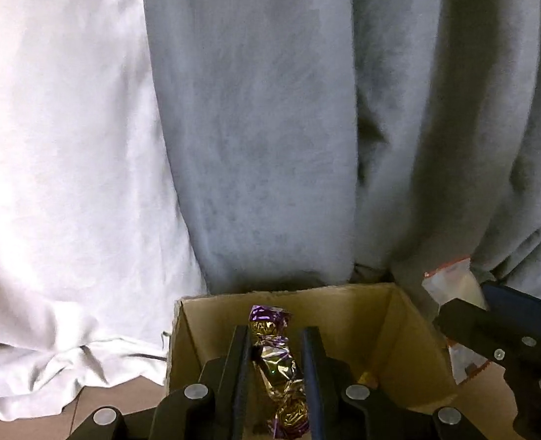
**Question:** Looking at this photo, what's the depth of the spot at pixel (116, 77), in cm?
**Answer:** 18.5cm

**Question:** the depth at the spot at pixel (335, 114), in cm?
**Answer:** 20.2cm

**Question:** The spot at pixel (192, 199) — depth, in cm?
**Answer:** 28.7cm

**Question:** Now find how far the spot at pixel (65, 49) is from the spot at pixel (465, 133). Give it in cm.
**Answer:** 31.3cm

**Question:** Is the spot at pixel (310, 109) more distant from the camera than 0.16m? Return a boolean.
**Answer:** true

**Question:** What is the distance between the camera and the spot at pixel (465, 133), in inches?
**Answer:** 8.7in

